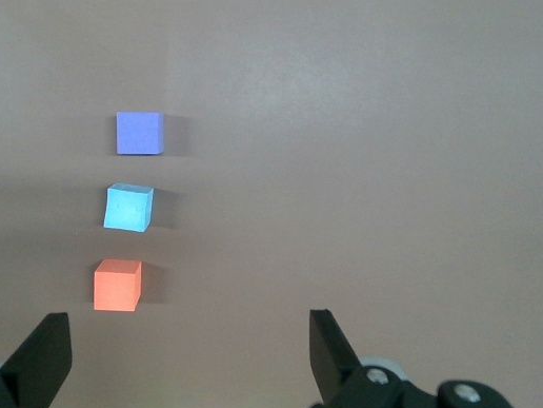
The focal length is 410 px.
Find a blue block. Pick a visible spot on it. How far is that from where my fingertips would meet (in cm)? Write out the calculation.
Where the fingertips would meet: pixel (190, 318), depth ≈ 16.4 cm
Blue block: pixel (128, 200), depth ≈ 59.9 cm
Ahead = object depth − fingertip depth = 59.9 − 16.4 = 43.5 cm
Right of the fingertips ≈ -11.9 cm
Down from the fingertips ≈ -1.5 cm
Straight-line distance = √(ahead² + right² + down²) = √(43.5² + (-11.9)² + (-1.5)²) = 45.1 cm
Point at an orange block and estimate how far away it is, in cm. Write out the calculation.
Location: (117, 278)
Opposite edges: (116, 310), (118, 260)
Apparent size = √((118 − 116)² + (310 − 260)²) = 50 px
Actual size ≈ 7.8 cm
Distance = focal length × actual size ÷ apparent size = 410 × 7.8 ÷ 50 = 64.0 cm
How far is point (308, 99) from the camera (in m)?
0.640
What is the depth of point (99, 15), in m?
0.624
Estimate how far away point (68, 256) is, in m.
0.670
